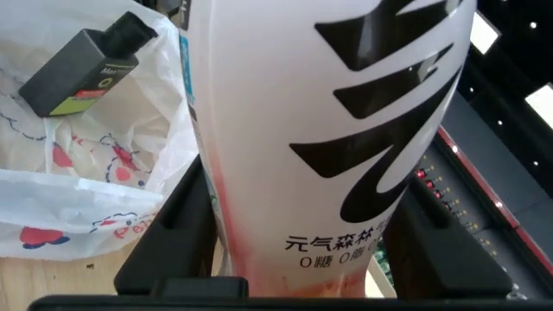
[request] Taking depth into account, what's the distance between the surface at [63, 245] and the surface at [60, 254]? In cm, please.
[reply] 0.7 centimetres
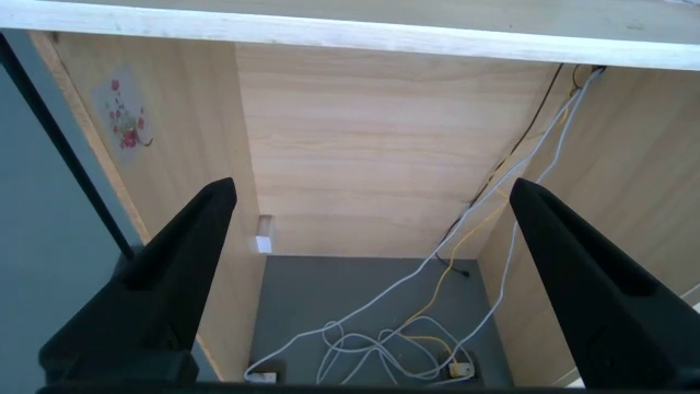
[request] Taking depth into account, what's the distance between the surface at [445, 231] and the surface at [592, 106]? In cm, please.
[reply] 57.8 centimetres
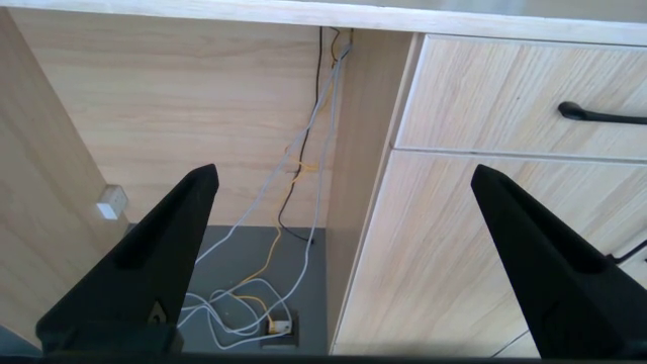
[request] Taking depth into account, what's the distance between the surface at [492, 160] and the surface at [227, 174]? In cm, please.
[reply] 94.3 centimetres
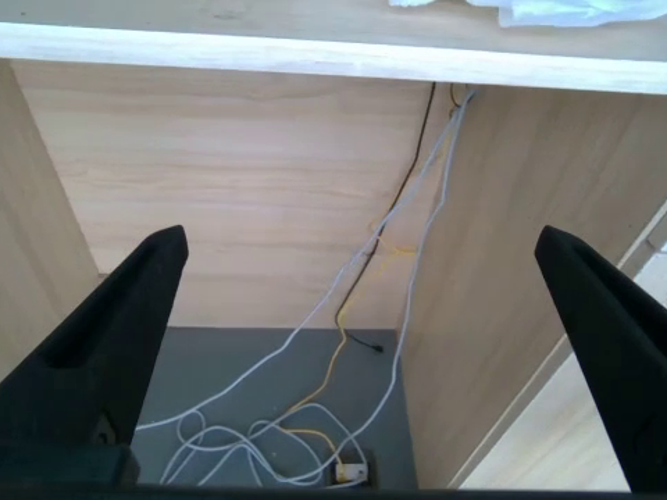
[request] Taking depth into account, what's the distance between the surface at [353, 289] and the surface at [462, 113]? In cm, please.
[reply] 55.5 centimetres
